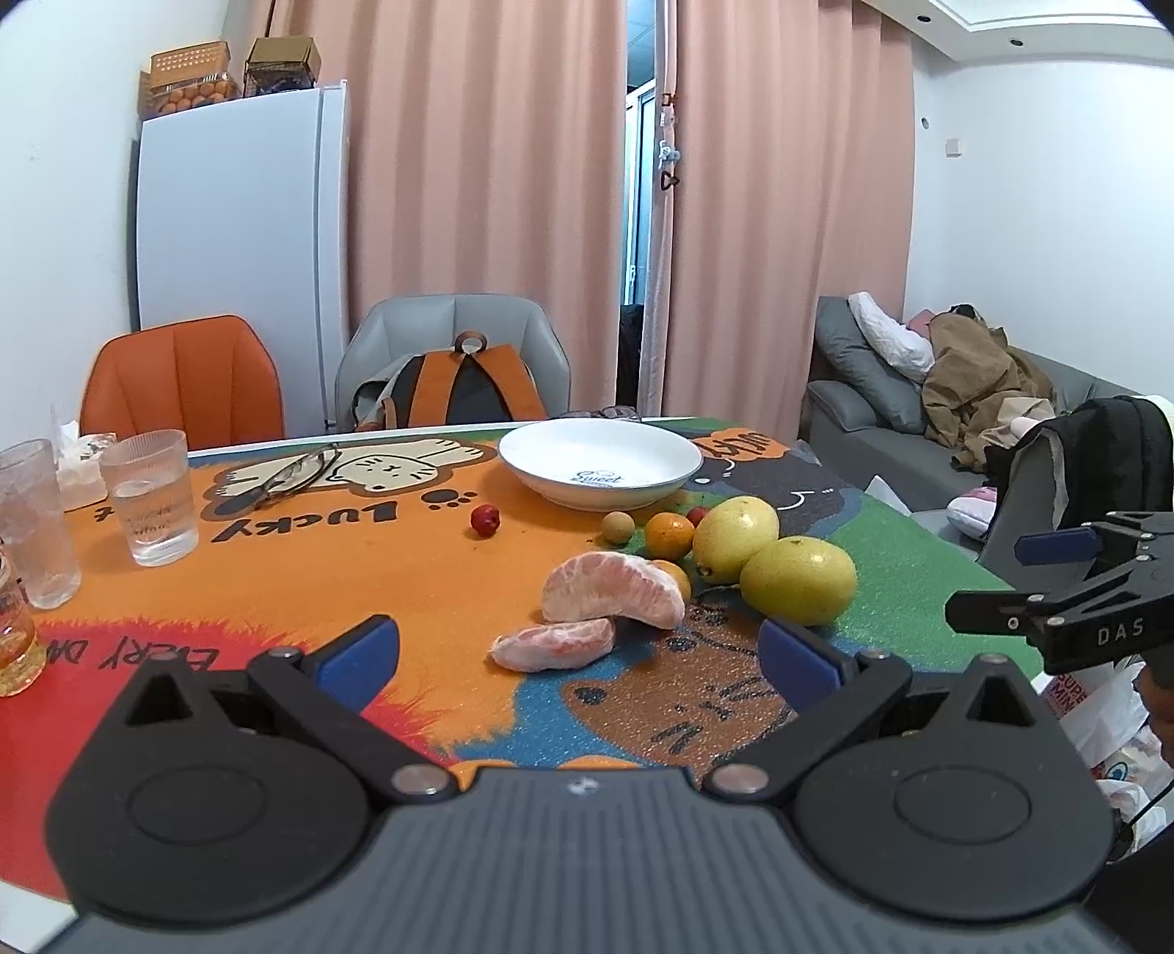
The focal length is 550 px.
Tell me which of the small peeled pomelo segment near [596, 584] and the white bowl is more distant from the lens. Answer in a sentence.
Given the small peeled pomelo segment near [596, 584] and the white bowl, the farther one from the lens is the white bowl.
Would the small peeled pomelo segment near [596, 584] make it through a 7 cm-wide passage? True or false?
true
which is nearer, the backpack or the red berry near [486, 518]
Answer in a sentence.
Of the backpack and the red berry near [486, 518], the lower depth value goes to the red berry.
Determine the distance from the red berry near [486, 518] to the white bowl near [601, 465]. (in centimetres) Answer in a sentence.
Going straight from the red berry near [486, 518] to the white bowl near [601, 465] covers 18.3 cm.
